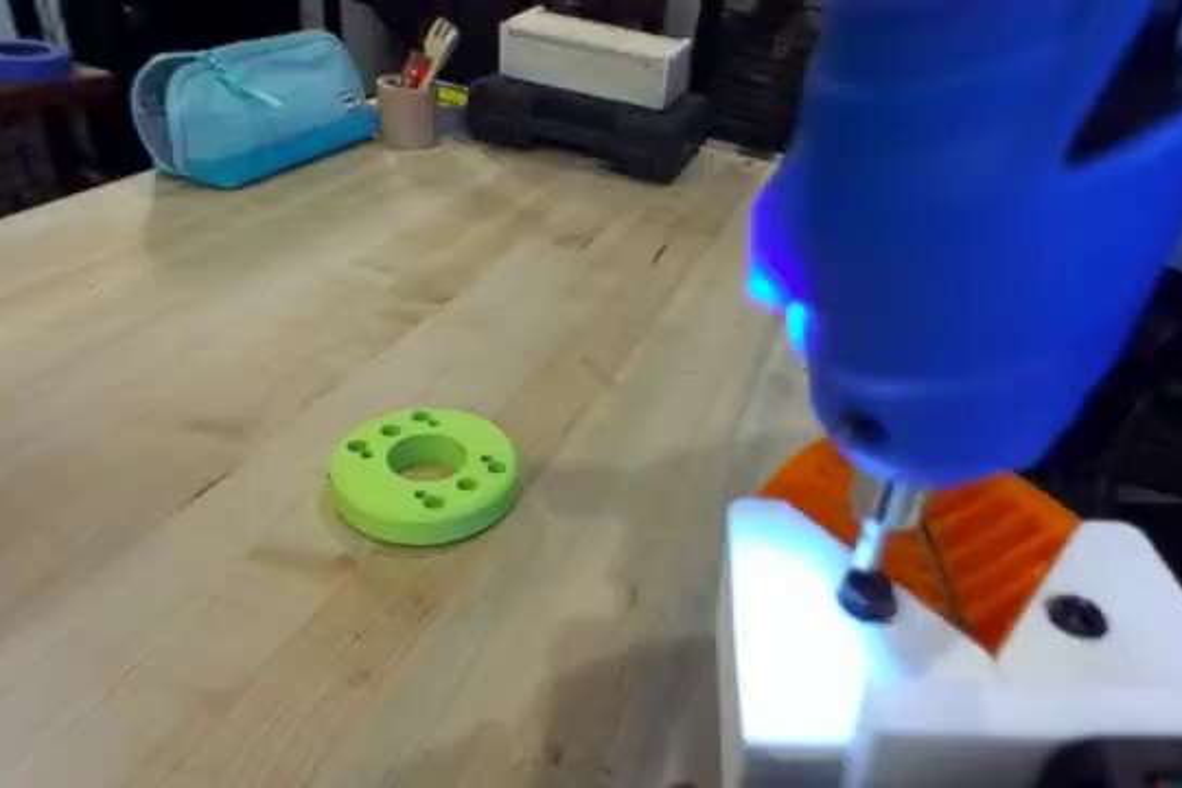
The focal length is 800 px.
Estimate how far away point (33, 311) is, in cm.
46.7
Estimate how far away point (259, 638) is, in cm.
31.4
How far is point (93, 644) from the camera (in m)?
0.300
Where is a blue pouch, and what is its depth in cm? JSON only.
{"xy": [252, 106], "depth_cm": 62.8}
